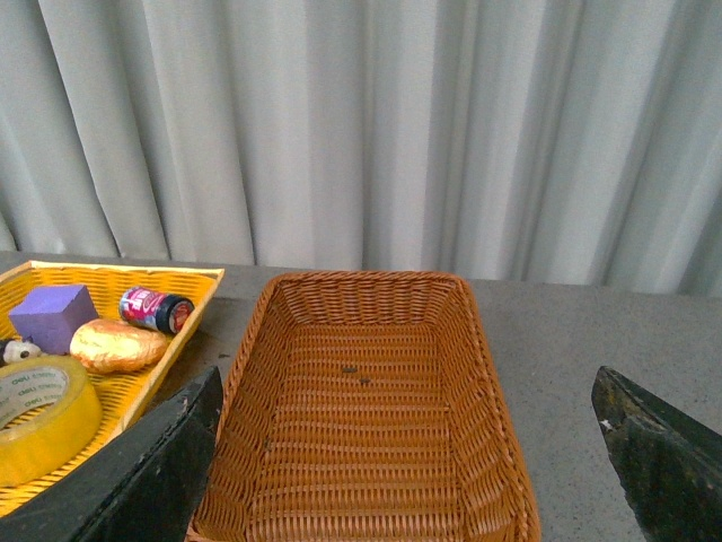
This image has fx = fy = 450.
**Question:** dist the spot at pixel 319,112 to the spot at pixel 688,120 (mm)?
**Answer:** Just about 475 millimetres.

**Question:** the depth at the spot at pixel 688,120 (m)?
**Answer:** Roughly 0.574 metres from the viewpoint.

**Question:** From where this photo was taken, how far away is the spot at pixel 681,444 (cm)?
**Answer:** Somewhere near 7.3 centimetres.

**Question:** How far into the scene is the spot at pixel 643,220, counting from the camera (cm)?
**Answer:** The camera is 66.3 centimetres from the spot at pixel 643,220.

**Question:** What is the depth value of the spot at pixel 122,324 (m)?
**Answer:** I'd estimate 0.510 metres.

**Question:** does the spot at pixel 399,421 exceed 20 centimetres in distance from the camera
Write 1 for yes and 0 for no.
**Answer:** 1

